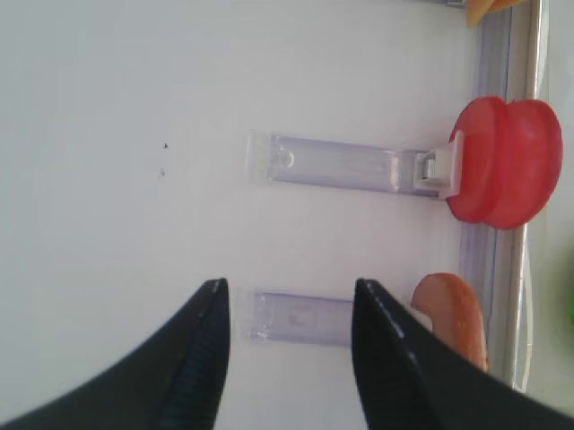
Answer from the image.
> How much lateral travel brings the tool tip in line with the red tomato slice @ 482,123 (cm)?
right 11.9
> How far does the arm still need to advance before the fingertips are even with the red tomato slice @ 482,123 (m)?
0.162
